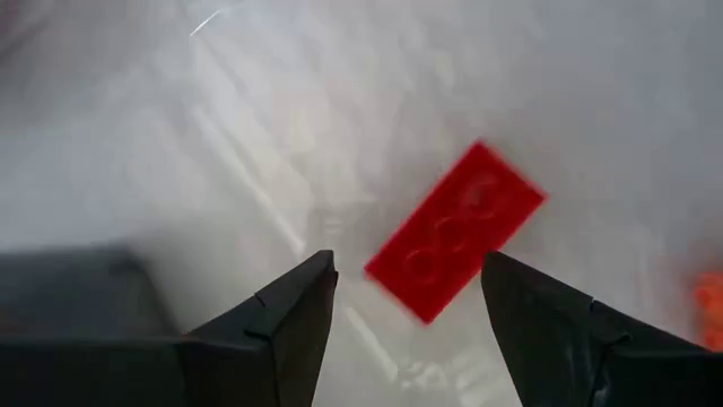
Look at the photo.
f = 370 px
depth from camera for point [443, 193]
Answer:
12.7 centimeters
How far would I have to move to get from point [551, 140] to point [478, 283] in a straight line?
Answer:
6.9 centimeters
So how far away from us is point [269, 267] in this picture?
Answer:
17.2 centimeters
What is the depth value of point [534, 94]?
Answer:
15.4 centimeters
